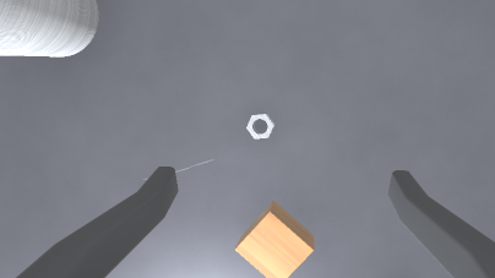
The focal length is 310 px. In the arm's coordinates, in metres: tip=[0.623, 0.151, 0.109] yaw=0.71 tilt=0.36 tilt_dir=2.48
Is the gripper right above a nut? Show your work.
Nut: at (253, 129)
Where the gripper would land: (291, 156)
Gap right in the picture: about -0.026 m
Gap up in the picture: about 0.020 m
Picture right, in the arm's axes = (cos(yaw), sin(yaw)) = (cos(0.71), sin(0.71)) = (0.758, 0.652)
Picture up, in the arm's axes = (-sin(yaw), cos(yaw)) = (-0.652, 0.758)
Move = gap right * picture right + gap up * picture up = -0.026 * (0.758, 0.652) + 0.020 * (-0.652, 0.758) = (-0.033, -0.002) m
Goal = tip + move = (0.623, 0.151) + (-0.033, -0.002) = (0.590, 0.149) m
Distance to move = sqrt((-0.033)^2 + (-0.002)^2) = 0.033 m
Lined up (within 0.02 m)? 0.033 >= 0.02, so no
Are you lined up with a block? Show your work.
Block: at (276, 244)
Where the gripper would land: (291, 156)
Gap right in the picture: about -0.008 m
Gap up in the picture: about -0.054 m
Picture right, in the arm's axes = (cos(yaw), sin(yaw)) = (cos(0.71), sin(0.71)) = (0.758, 0.652)
Picture up, in the arm's axes = (-sin(yaw), cos(yaw)) = (-0.652, 0.758)
Move = gap right * picture right + gap up * picture up = -0.008 * (0.758, 0.652) + (-0.054) * (-0.652, 0.758) = (0.029, -0.046) m
Goal = tip + move = (0.623, 0.151) + (0.029, -0.046) = (0.652, 0.105) m
Distance to move = sqrt(0.029^2 + (-0.046)^2) = 0.054 m
Lined up (within 0.02 m)? 0.054 >= 0.02, so no
